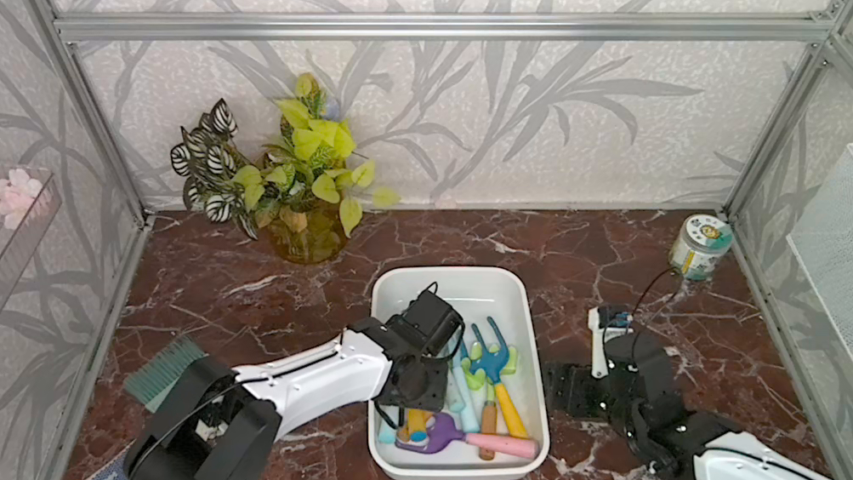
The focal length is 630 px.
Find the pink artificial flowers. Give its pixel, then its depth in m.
(7, 201), 0.782 m
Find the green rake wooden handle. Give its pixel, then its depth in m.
(477, 375), 0.971 m
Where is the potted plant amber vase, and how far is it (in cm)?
(300, 197), 101.5 cm
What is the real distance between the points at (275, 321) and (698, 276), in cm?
75.0
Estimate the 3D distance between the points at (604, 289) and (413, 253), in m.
0.348
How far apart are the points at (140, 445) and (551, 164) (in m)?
0.913
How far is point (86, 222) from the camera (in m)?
1.094
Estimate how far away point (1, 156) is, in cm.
87.4
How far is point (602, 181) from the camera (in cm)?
123.2
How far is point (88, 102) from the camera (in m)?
1.040
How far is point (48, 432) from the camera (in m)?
0.978
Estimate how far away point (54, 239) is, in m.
1.002
